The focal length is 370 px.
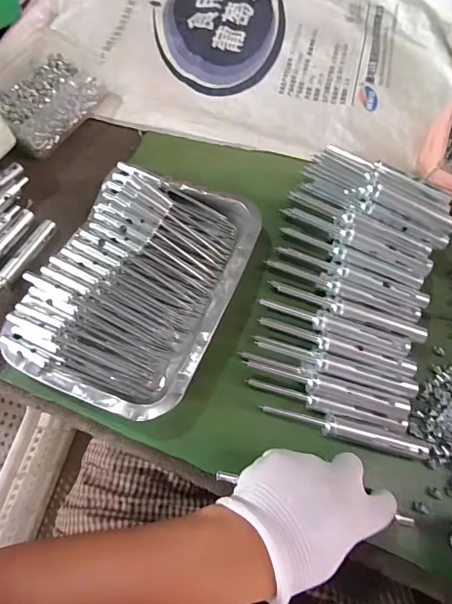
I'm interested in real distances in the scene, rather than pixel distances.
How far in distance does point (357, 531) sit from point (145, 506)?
0.906 ft

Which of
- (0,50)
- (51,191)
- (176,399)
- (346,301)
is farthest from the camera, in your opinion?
(0,50)

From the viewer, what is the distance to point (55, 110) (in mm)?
439

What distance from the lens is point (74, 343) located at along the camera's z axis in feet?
1.09

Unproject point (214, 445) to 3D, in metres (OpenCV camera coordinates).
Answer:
(-0.013, 0.128, 0.334)

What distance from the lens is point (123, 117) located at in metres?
0.48

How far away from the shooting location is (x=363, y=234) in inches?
15.45

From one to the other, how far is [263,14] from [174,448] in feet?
2.00

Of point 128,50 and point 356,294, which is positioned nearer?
point 356,294

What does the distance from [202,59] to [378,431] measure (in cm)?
51.8

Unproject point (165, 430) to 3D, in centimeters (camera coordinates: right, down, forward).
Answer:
(-5.8, 11.7, 33.7)

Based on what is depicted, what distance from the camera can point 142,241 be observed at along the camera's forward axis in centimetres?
36.0

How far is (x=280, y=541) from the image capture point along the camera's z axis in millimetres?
243

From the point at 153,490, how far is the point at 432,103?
2.026 feet

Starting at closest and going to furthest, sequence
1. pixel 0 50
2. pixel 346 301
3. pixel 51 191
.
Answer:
pixel 346 301 → pixel 51 191 → pixel 0 50

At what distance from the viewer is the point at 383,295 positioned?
385 millimetres

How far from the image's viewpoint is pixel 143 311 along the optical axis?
355mm

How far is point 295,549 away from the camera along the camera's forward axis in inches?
9.59

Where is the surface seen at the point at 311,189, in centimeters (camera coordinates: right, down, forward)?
(9.3, -12.6, 43.0)

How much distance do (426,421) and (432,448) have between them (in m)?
0.02

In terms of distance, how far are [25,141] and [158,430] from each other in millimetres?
370

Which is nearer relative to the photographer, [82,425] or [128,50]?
[82,425]

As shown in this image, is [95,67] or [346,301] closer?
[346,301]
